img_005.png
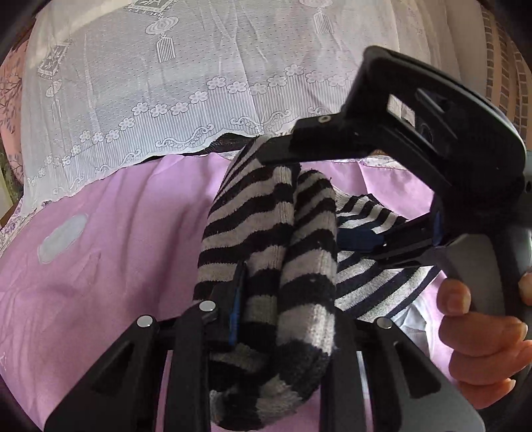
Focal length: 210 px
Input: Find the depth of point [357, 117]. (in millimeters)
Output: approx. 64 mm
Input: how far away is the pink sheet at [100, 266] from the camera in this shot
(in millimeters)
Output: approx. 208 mm
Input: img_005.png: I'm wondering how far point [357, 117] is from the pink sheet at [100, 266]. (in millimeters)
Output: approx. 315 mm
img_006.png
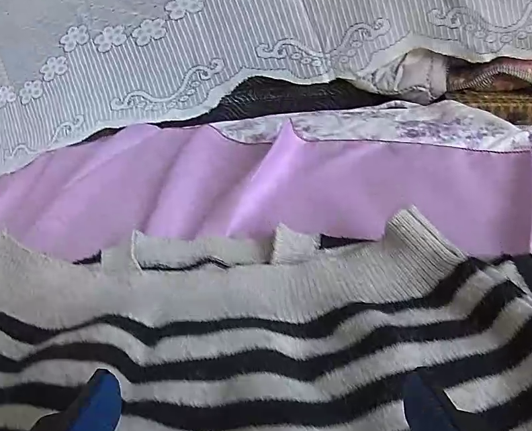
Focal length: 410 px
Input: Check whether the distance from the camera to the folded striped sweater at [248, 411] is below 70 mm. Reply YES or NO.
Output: NO
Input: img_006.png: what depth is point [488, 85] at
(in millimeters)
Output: approx. 452 mm
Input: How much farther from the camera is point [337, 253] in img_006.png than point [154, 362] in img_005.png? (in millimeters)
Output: 216 mm
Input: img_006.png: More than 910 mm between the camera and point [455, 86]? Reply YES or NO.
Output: NO
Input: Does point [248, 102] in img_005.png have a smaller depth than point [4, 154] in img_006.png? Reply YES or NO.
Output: YES
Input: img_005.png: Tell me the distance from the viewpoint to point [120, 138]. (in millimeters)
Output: approx. 467 mm
